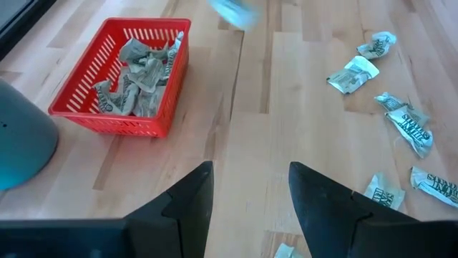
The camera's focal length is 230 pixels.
(1) What is the forward (approach-axis) distance from the jaw tips to the red basket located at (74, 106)?
[a] 52.5 cm
[b] 27.1 cm
[c] 14.0 cm
Solution: [c] 14.0 cm
(2) what's the forward distance to the crinkled green-and-white wrapper located at (442, 189) from the fingertips along the tool axis
[a] 8.2 cm
[b] 4.2 cm
Solution: [a] 8.2 cm
(3) Would a move to the left bring the gripper in line with the red basket?
[a] No
[b] Yes
Solution: [b] Yes
(4) The crinkled green-and-white wrapper located at (442, 189) — how much sideways and how much up or down to line up?
[a] right by 18.1 cm; down by 6.5 cm
[b] left by 18.1 cm; up by 6.5 cm
[c] left by 18.1 cm; down by 6.5 cm
[d] right by 18.1 cm; up by 6.5 cm
Solution: [a] right by 18.1 cm; down by 6.5 cm
